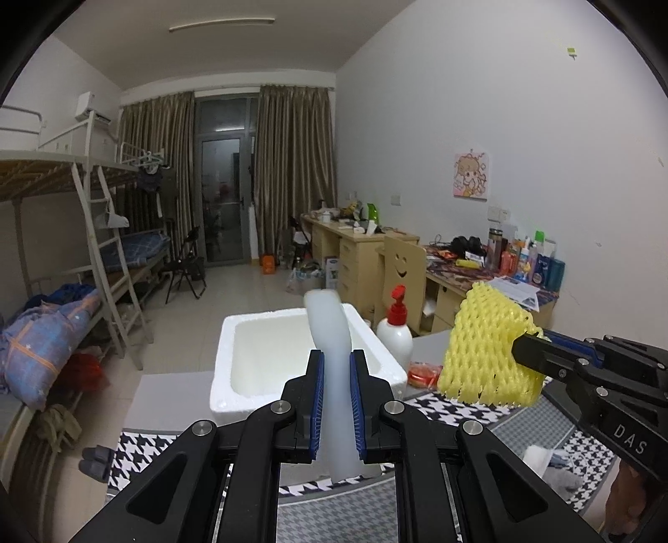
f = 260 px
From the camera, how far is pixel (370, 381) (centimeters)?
approx. 9.7 cm
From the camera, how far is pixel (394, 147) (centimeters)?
approx. 211.9 cm
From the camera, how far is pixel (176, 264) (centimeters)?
approx. 256.9 cm
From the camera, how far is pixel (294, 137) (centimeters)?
approx. 322.0 cm
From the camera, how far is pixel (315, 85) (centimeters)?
approx. 299.3 cm
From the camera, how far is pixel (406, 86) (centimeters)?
approx. 171.8 cm
